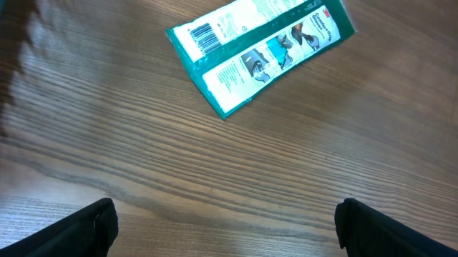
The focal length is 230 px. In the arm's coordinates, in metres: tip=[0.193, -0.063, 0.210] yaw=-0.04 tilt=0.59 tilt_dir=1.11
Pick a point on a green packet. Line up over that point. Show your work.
Green packet: at (244, 43)
Going straight down, the gripper lands at: (183, 165)
Error right in the picture ≈ 0.078 m
Error up in the picture ≈ 0.170 m
Picture right, in the arm's axes = (cos(yaw), sin(yaw)) = (cos(-0.04), sin(-0.04)) = (0.999, -0.040)
Picture up, in the arm's axes = (-sin(yaw), cos(yaw)) = (0.040, 0.999)
Move = error right * picture right + error up * picture up = 0.078 * (0.999, -0.040) + 0.170 * (0.040, 0.999) = (0.085, 0.167) m
New position = tip + move = (0.193, -0.063) + (0.085, 0.167) = (0.278, 0.104) m
Distance to move = sqrt(0.085^2 + 0.167^2) = 0.187 m
Already lined up (within 0.02 m)? 0.187 >= 0.02, so no
